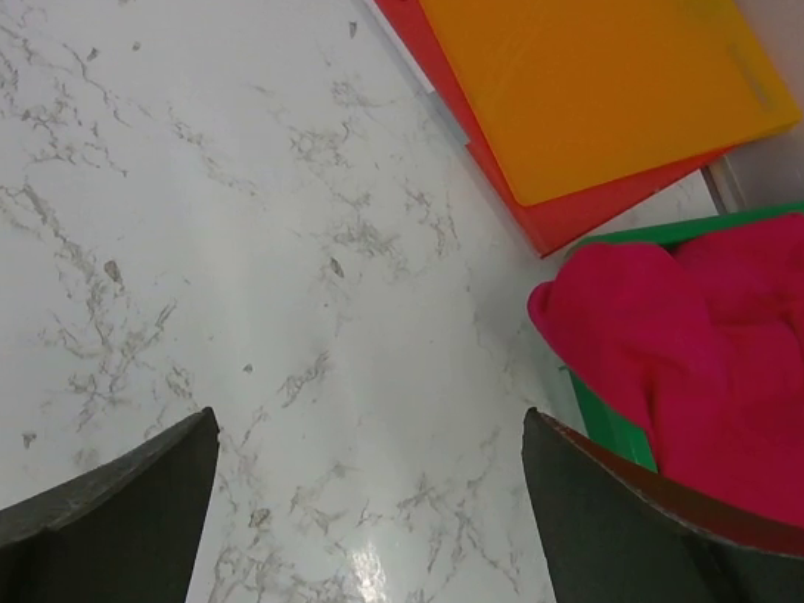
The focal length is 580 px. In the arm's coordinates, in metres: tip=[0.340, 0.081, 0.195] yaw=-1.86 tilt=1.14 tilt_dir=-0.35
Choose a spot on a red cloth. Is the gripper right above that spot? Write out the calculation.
Red cloth: at (713, 344)
Where the gripper would land: (326, 469)
Gap right in the image ~ 0.188 m
Gap up in the image ~ 0.057 m
Image right, in the arm's axes = (cos(yaw), sin(yaw)) = (cos(-1.86), sin(-1.86)) = (-0.285, -0.958)
Image up, in the arm's axes = (-sin(yaw), cos(yaw)) = (0.958, -0.285)
Move = gap right * image right + gap up * image up = 0.188 * (-0.285, -0.958) + 0.057 * (0.958, -0.285) = (0.001, -0.196) m
Goal = tip + move = (0.340, 0.081) + (0.001, -0.196) = (0.341, -0.115) m
Length of the move = sqrt(0.001**2 + (-0.196)**2) = 0.196 m
Lined up (within 0.02 m)? 0.196 >= 0.02, so no
